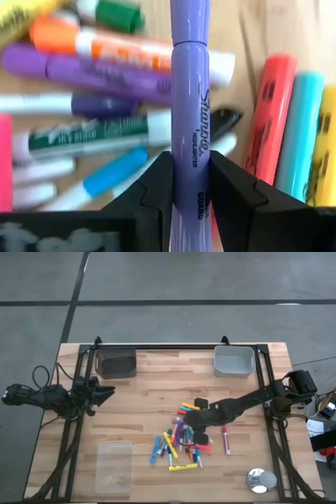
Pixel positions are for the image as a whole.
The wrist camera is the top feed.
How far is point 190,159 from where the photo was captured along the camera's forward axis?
0.302 ft

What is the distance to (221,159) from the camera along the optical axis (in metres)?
0.09

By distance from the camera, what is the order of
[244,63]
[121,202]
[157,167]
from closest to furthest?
[121,202] < [157,167] < [244,63]

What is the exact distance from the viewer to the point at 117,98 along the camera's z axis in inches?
5.21

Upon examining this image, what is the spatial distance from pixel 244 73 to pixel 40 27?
0.408 ft

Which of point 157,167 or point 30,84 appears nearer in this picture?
point 157,167

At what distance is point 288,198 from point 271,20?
0.13m

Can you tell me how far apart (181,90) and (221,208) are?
0.05 metres

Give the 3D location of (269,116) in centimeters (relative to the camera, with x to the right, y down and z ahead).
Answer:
(5.8, -0.5, 12.9)

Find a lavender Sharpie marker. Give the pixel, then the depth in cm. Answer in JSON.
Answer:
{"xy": [190, 105], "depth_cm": 9.3}

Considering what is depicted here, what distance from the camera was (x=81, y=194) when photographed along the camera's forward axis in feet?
0.41

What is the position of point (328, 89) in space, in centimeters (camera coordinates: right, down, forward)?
(9.6, -2.2, 13.4)

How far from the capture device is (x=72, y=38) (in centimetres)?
13.0

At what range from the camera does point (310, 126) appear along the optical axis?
0.419ft

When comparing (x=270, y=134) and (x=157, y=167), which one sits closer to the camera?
(x=157, y=167)

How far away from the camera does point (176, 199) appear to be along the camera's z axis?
95 mm

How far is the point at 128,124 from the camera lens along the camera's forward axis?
0.408 ft

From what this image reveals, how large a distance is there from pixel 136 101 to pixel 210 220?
7.5 cm
